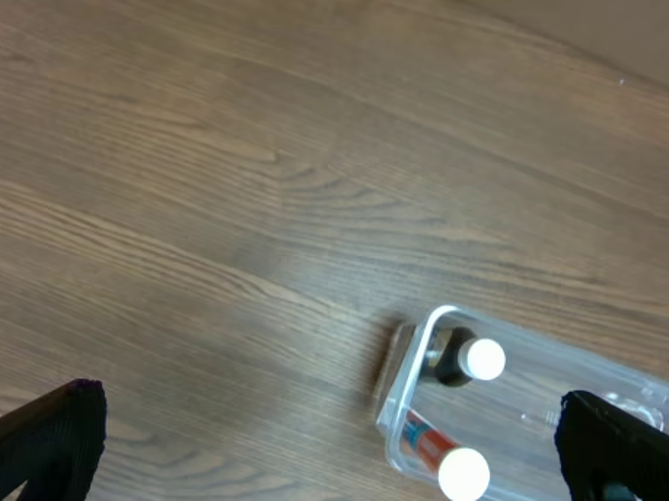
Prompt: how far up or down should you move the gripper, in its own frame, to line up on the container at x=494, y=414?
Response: 287 millimetres down

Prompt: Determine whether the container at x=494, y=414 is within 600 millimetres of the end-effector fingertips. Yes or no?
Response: yes

